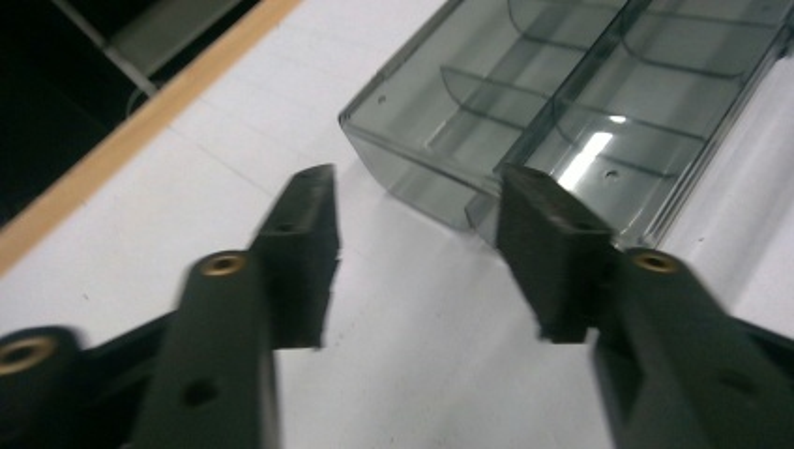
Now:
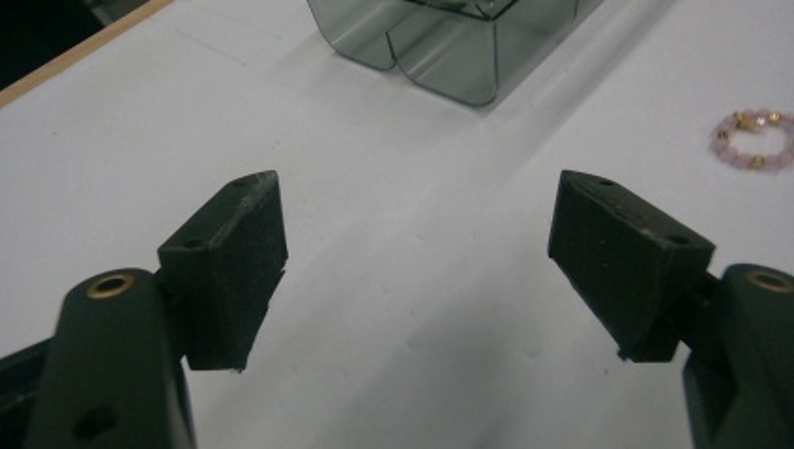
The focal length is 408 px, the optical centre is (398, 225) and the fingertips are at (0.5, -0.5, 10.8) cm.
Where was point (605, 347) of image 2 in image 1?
out of view
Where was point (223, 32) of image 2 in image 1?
[251, 151]
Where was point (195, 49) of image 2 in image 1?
[223, 175]
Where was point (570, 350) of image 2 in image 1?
out of view
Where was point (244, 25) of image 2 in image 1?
[273, 140]
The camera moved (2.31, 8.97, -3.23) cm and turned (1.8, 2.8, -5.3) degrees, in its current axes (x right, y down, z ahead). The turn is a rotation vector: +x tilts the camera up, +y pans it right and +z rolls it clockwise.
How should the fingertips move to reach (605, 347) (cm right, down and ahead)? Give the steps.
Match in image 1: out of view, so can't triangulate
Depth by eye ~ 11.8 cm
Right of the camera = (x - centre x) * depth / focal length = (605 - 398) * 11.8 / 408 = 6.0 cm
Down from the camera = (y - centre y) * depth / focal length = (347 - 225) * 11.8 / 408 = 3.5 cm
From the fingertips = (right, down, depth) - fingertips = (6.0, 3.5, 11.8) - (0.5, -0.5, 10.8) = (5.5, 4.0, 1.0) cm
Between the fingers? no
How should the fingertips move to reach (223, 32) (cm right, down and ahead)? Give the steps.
Match in image 1: (251, 151)
Lens distortion: small
Corrected for the turn = (251, 151) rotated by (-1.8, -2.8, 5.3) degrees = (236, 149)
Shift in y = 149 - 32 = 117 px
Pixels from centre = 149 - 225 = -76 px
Depth = (focal length * move down - pixels from centre * move ahead) / shift = (408 * 8.97 - (-76) * (-3.23)) / 117 = (3659.76 - 245.48) / 117 = 3414.28 / 117 = 29.2 cm
Right of the camera ~ -12.6 cm
Down from the camera ~ -14.0 cm
From the fingertips = (right, down, depth) - fingertips = (-12.6, -14.0, 29.2) - (0.5, -0.5, 10.8) = (-13.1, -13.5, 18.4) cm
Between the fingers? no
